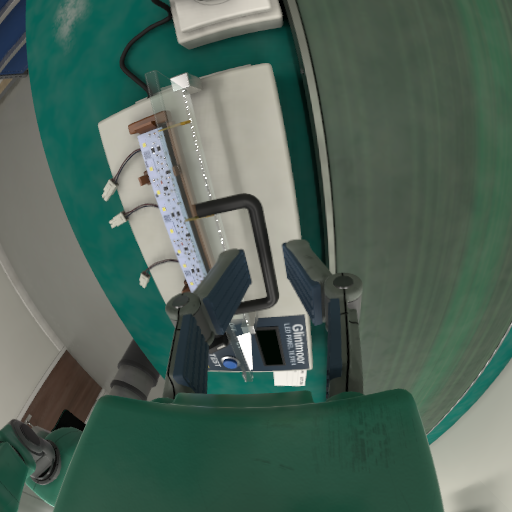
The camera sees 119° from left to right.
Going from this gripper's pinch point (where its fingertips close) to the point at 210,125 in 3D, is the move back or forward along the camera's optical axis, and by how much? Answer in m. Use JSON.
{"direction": "forward", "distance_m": 0.055}

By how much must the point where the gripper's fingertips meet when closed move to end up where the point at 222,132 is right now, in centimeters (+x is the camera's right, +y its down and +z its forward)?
(-3.3, -11.0, 5.8)

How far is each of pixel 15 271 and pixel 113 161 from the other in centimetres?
261.3

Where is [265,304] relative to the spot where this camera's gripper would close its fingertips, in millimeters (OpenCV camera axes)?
(1, 23, 29)

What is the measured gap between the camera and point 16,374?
1368 mm

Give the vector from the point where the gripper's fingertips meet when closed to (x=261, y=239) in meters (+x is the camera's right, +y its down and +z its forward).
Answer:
(-0.002, -0.018, 0.007)

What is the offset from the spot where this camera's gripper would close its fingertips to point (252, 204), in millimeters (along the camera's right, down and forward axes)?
(-7, -35, -3)

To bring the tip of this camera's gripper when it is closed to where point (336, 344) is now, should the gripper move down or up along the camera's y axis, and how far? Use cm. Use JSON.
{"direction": "down", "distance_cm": 1.7}

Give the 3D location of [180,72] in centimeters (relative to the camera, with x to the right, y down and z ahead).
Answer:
(-7.9, -19.3, 20.1)

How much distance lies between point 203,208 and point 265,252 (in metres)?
0.042

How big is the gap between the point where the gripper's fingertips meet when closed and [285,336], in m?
0.195

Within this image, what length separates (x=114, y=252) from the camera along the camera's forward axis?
0.331 metres

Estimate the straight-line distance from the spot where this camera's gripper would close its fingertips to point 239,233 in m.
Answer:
0.110

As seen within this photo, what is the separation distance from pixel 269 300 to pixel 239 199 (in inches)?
2.67

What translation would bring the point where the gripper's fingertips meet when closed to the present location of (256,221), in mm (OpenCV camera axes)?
(-5, -27, 1)

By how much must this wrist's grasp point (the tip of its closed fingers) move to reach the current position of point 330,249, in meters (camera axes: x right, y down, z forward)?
(0.075, -0.016, 0.129)

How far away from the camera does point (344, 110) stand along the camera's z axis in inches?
7.27

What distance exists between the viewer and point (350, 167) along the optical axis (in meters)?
0.211

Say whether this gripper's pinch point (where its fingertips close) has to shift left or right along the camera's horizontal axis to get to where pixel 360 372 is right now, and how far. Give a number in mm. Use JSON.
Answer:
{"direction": "right", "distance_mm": 25}

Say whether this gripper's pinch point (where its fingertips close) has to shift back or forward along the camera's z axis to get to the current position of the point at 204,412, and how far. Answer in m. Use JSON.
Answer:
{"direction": "back", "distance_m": 0.086}
